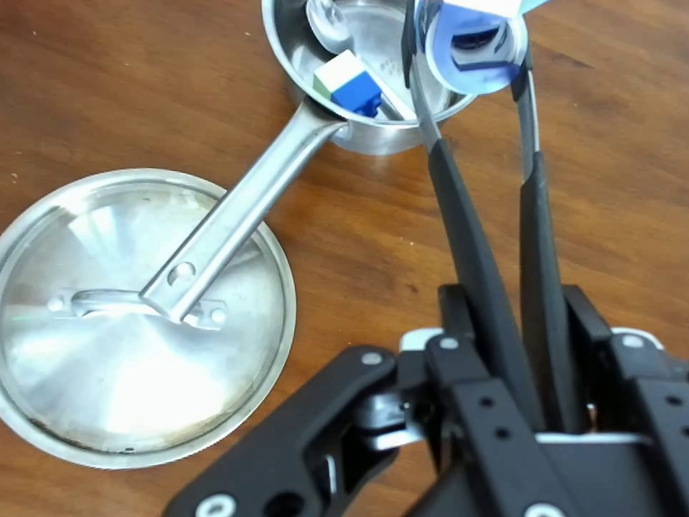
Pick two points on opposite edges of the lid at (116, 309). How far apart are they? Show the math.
Physical span ≈ 19.4 cm
Edges: (13, 222), (247, 418)
Span in the image = √((247 − 13)² + (418 − 222)²) = 305 px
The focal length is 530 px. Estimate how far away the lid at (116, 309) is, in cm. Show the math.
Distance from the camera = focal length × physical span ÷ span in the image = 530 × 19.4 ÷ 305 = 33.7 cm
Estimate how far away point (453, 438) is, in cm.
9.7
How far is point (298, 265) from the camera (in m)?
0.376
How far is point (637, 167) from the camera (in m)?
0.459
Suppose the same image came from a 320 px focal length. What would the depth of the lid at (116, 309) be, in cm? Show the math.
Distance from the camera = focal length × physical span ÷ span in the image = 320 × 19.4 ÷ 305 = 20.4 cm
